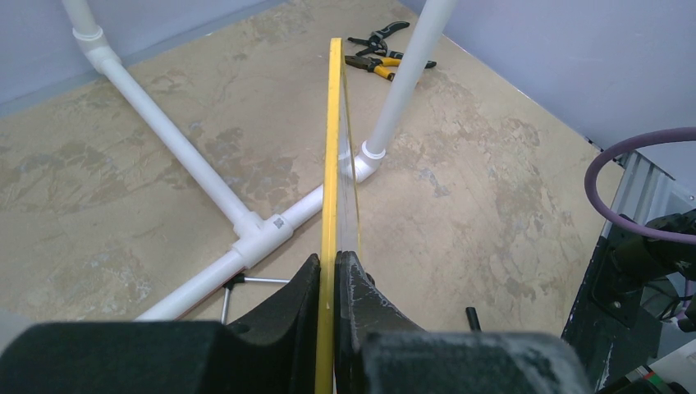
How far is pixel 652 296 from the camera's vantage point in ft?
1.742

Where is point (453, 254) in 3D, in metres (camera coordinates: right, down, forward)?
(0.138, 0.076, 0.488)

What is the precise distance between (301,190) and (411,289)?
193 mm

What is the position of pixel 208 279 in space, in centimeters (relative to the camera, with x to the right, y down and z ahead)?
(-15.2, 8.3, 36.8)

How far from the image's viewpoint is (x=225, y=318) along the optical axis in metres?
0.373

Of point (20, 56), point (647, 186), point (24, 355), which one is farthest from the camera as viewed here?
point (647, 186)

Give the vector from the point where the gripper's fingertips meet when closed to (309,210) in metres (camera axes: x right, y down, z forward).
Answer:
(-0.047, -0.011, 0.290)

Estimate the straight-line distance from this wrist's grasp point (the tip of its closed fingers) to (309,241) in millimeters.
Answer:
299

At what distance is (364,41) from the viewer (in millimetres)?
660

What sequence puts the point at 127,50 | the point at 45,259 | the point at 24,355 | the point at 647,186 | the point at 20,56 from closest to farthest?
the point at 24,355 → the point at 45,259 → the point at 20,56 → the point at 127,50 → the point at 647,186

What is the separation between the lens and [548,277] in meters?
0.511

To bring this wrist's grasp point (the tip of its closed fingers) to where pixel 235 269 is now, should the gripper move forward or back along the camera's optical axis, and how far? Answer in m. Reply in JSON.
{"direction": "forward", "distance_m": 0.237}

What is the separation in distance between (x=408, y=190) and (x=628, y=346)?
0.368 metres

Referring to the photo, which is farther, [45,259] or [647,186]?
[647,186]

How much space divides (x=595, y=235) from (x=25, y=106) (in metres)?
0.842

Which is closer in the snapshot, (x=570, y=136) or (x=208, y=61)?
(x=208, y=61)

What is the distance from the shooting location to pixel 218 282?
374mm

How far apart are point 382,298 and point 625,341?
21.89 inches

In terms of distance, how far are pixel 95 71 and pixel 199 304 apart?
0.368 m

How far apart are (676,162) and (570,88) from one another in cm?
24.6

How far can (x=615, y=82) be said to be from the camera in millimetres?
658

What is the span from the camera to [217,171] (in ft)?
1.499

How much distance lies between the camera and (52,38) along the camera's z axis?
0.441 metres

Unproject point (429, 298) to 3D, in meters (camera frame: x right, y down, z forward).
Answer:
(0.096, 0.124, 0.446)

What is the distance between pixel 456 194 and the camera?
0.543m

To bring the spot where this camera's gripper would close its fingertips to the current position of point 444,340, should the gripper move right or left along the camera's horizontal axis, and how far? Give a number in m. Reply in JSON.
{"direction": "right", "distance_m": 0.017}

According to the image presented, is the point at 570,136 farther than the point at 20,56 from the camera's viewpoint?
Yes
